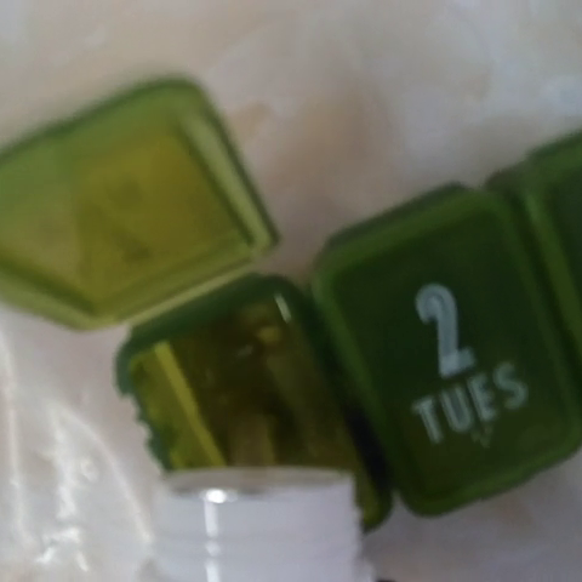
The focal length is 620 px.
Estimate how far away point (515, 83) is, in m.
0.10
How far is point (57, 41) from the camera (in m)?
0.10
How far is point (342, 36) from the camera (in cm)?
9.6
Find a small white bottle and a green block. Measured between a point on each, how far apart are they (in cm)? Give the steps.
Small white bottle: pixel (273, 524), depth ≈ 6.5 cm
Green block: pixel (429, 294), depth ≈ 7.6 cm
Offset in the image plane ≈ 3.2 cm
Depth offset = 7.6 − 6.5 = 1.1 cm
Straight-line distance = √(offset in the image plane² + depth offset²) = √(3.2² + 1.1²) = 3.4 cm
